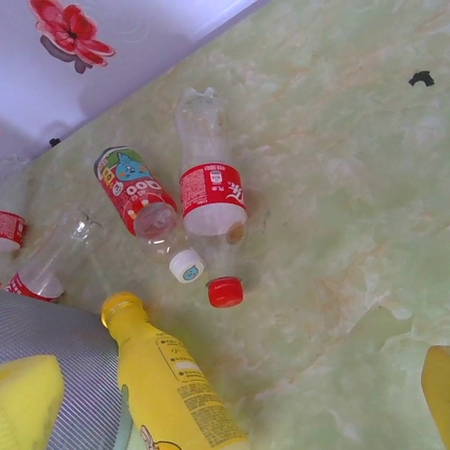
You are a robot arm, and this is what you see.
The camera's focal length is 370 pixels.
Tell me if the white-capped bottle at (138, 202) would slide into a 30mm opening without touching the sides. True or false? -> false
What distance is the white-capped bottle at (138, 202) from the camera at, in millimeters? -> It's about 385mm away.
Which is closer to the camera if you compare the yellow bottle at (171, 384) and the red-capped bottle at (210, 192)? -> Going with the yellow bottle.
